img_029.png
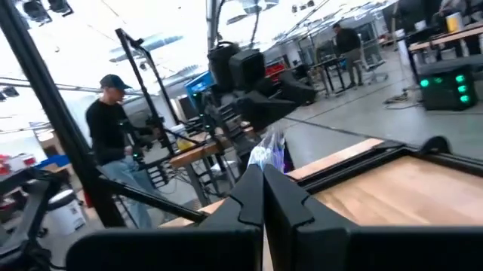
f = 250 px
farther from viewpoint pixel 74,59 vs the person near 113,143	Pixel 74,59.
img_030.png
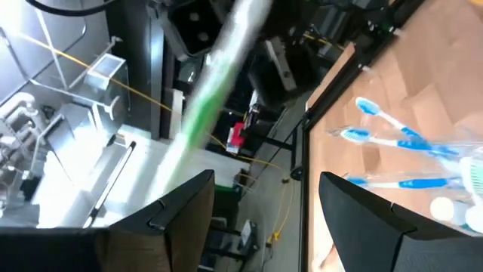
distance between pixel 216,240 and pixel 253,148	2.10 m.
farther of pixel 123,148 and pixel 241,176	Pixel 241,176.
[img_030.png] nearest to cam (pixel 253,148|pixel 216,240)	Pixel 216,240.
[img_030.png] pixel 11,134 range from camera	2.31 m.
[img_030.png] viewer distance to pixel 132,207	4.45 m.
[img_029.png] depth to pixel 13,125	4.20 m.
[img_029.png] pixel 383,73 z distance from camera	5.58 m.
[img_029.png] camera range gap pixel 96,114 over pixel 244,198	1.88 m.
